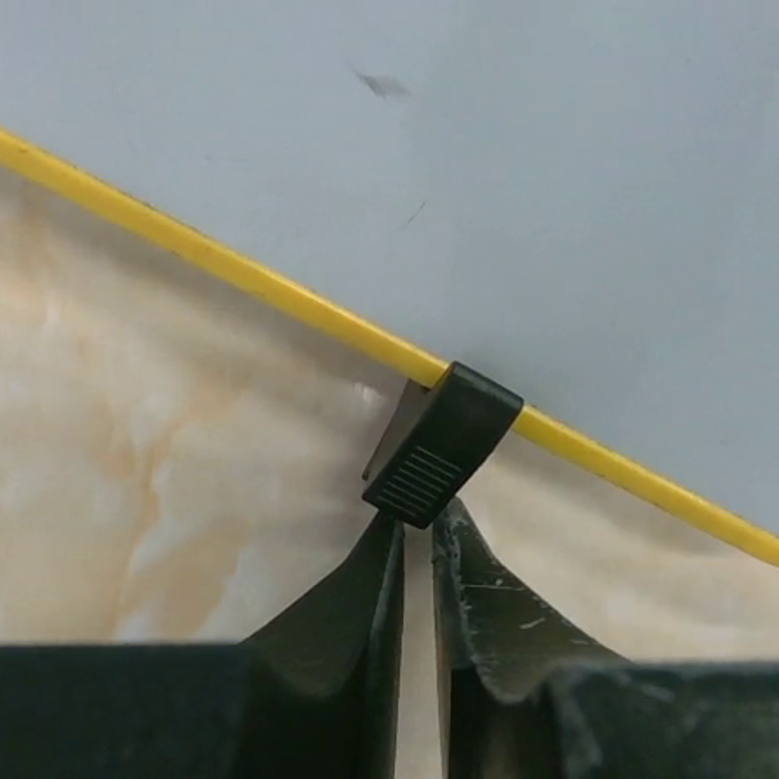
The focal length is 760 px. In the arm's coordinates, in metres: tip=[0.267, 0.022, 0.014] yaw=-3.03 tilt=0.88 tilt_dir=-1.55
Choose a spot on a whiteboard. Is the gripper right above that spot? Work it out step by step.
Whiteboard: pixel (647, 210)
Where the gripper would land: (417, 513)
Gap right in the image ≈ 0.032 m
Gap up in the image ≈ 0.053 m
Image right, in the arm's axes = (cos(yaw), sin(yaw)) = (cos(-3.03), sin(-3.03)) = (-0.994, -0.111)
Image up, in the arm's axes = (-sin(yaw), cos(yaw)) = (0.111, -0.994)
Move = gap right × image right + gap up × image up = 0.032 × (-0.994, -0.111) + 0.053 × (0.111, -0.994) = (-0.026, -0.056) m
New position = tip + move = (0.267, 0.022) + (-0.026, -0.056) = (0.241, -0.034) m
Length of the move = √((-0.026)² + (-0.056)²) = 0.062 m
Lined up (within 0.02 m)? 0.062 ≥ 0.02, so no
